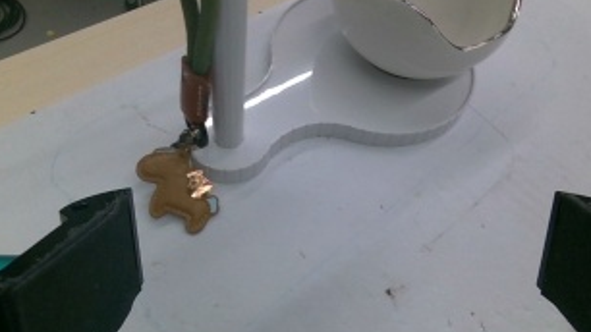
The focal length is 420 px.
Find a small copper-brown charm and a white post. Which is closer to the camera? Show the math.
Small copper-brown charm: at (184, 197), depth ~ 25.6 cm
White post: at (225, 91), depth ~ 22.9 cm
Comparison: 22.9 < 25.6
Closer: white post
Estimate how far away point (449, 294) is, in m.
0.26
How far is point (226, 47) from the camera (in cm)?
20.4
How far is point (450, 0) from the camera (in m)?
0.34
